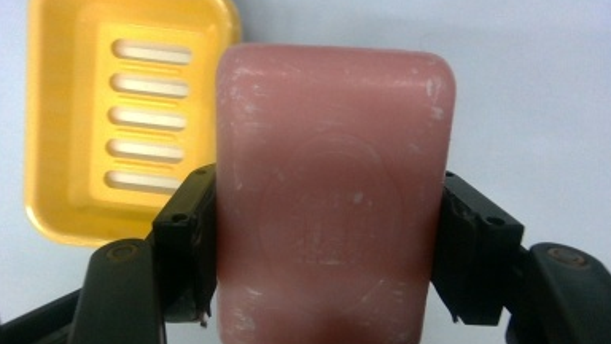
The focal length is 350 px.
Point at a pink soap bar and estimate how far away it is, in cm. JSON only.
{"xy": [334, 113], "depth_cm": 6.4}
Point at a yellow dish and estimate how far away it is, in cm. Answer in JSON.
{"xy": [131, 40], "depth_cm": 17.5}
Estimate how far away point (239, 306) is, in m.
0.076
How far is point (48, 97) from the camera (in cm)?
16.0
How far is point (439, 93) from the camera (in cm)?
6.4
